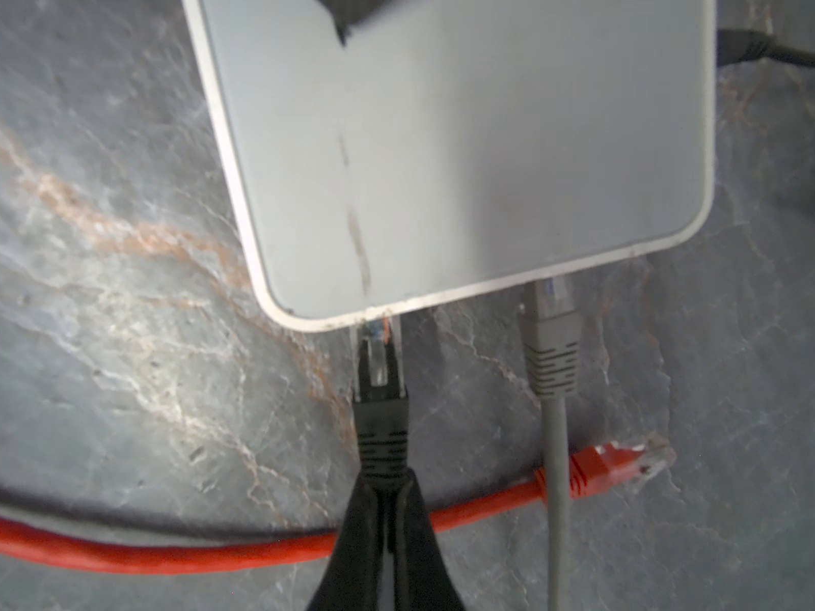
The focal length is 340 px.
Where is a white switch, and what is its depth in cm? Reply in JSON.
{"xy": [459, 159], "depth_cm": 7.1}
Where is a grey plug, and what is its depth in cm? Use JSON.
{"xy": [551, 339], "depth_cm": 8.8}
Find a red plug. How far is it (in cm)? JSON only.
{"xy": [602, 469], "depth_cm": 11.0}
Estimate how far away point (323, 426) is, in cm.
10.2
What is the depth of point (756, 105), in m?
0.105
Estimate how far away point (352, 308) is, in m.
0.073
